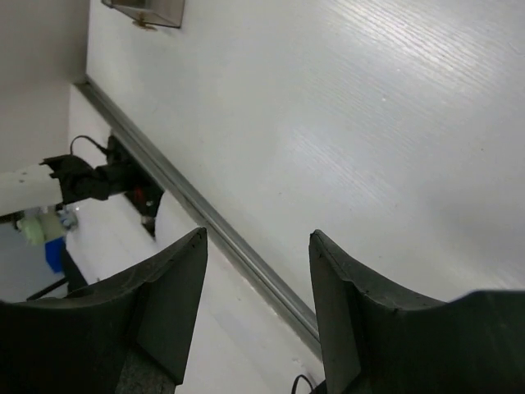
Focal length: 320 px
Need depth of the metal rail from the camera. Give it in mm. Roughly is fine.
Approximately 481 millimeters.
